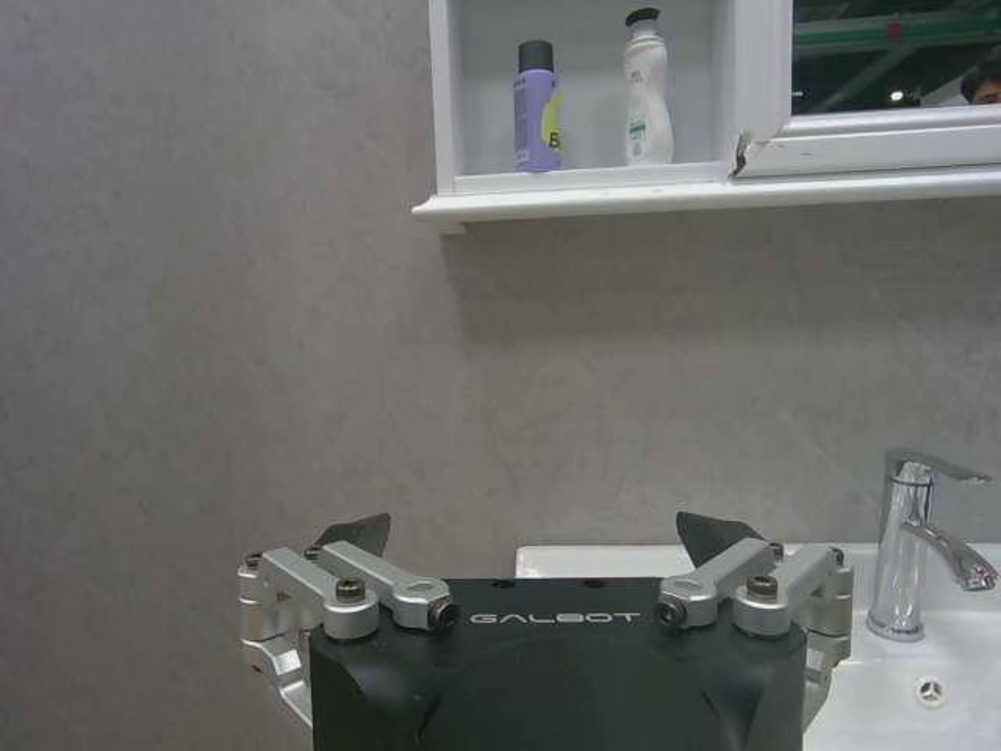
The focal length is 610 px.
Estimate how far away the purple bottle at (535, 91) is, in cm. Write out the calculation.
Physical size ≈ 12.0 cm
Opposite edges: (533, 41), (539, 170)
Size in pixels = √((539 − 533)² + (170 − 41)²) = 129 px
Distance = focal length × physical size ÷ size in pixels = 610 × 12.0 ÷ 129 = 56.7 cm
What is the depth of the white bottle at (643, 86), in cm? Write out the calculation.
Physical size ≈ 3.5 cm
Opposite edges: (628, 87), (665, 86)
Size in pixels = √((665 − 628)² + (87 − 86)²) = 37 px
Distance = focal length × physical size ÷ size in pixels = 610 × 3.5 ÷ 37 = 57.7 cm
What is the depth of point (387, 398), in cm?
70.5
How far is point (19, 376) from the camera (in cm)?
73.9
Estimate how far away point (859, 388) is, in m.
0.65
